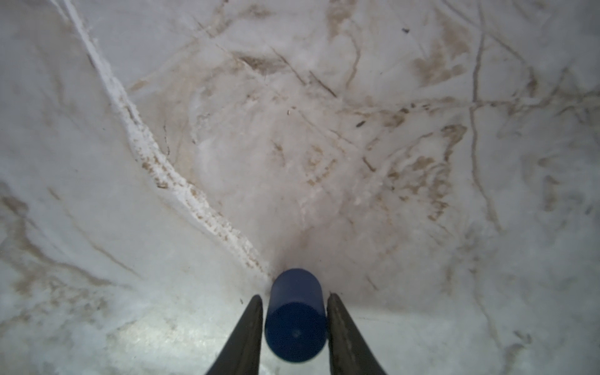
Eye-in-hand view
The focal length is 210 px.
**Camera-to-pixel <398, 335> range?**
10.4 centimetres

**Between pixel <418, 248> and pixel <130, 222>, how far is it?**
14.1 centimetres

**Guess how far pixel <112, 34> is from the lens.**
10.0 centimetres

**Tell me the distance between pixel <398, 335> and pixel <183, 120>.**
14.4 centimetres

**what is distance between pixel <515, 331> and pixel <517, 114>**
9.8 centimetres

**Camera distance of pixel <418, 248>?**
10.2 centimetres

